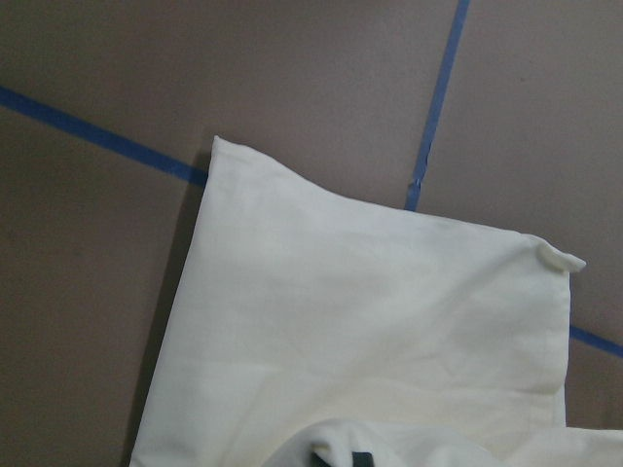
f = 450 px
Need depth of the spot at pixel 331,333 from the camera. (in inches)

11.8 inches.

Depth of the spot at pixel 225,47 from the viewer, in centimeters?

30.1 centimeters.

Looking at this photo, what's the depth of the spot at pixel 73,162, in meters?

0.261 meters.

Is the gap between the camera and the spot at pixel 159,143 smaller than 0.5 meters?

Yes.

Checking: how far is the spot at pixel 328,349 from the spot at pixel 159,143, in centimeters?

17.0 centimeters.

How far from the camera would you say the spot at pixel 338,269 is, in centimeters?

30.3 centimeters.

